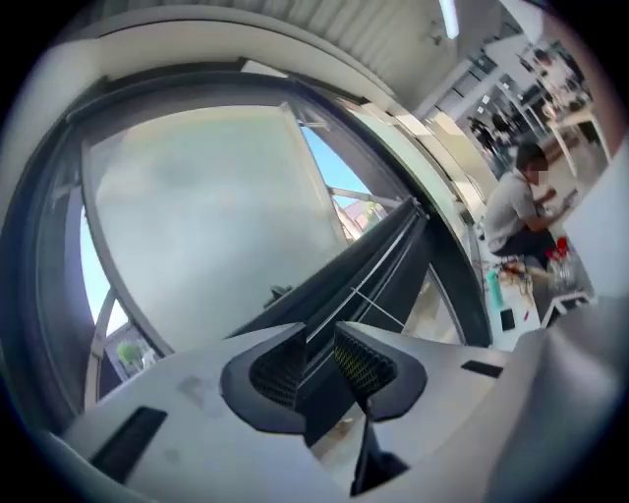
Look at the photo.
1. Give the depth of the point at (221, 315) relative to the camera. In centimetres, please.
About 37.8 centimetres.
2. Give the depth of the point at (361, 138) relative to the camera. In centimetres, please.
About 42.2 centimetres.
3. Give the depth of the point at (198, 319) relative to the camera. In centimetres, please.
About 33.6 centimetres.
4. Give the depth of the point at (321, 170) relative to the camera. In centimetres, please.
About 59.5 centimetres.
5. Give the depth of the point at (347, 131) relative to the camera. In centimetres, please.
About 42.8 centimetres.
6. Give the depth of the point at (231, 317) relative to the camera. In centimetres, please.
About 39.4 centimetres.
